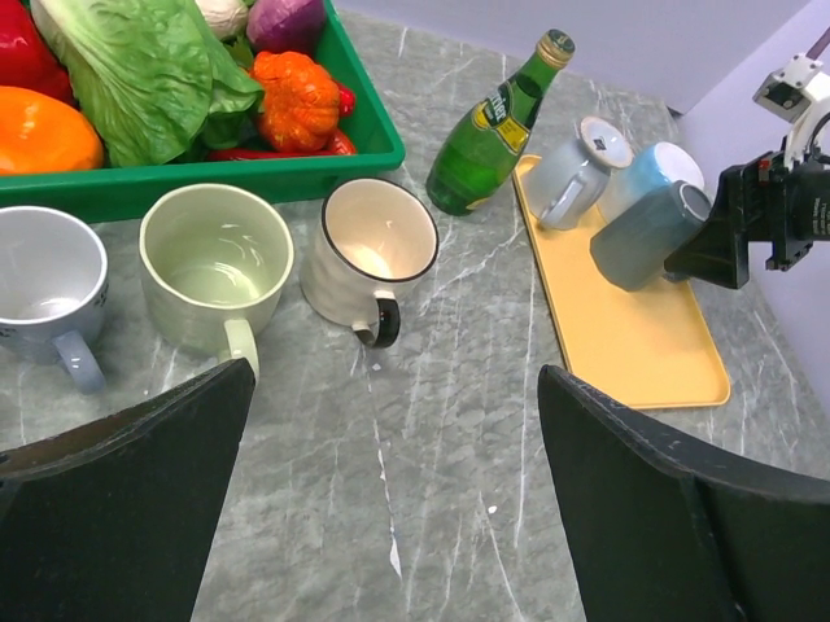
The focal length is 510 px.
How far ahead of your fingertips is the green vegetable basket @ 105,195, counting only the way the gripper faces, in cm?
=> 19.0 centimeters
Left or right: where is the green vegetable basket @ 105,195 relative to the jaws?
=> left
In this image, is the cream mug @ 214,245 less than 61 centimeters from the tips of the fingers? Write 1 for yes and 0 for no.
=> 1
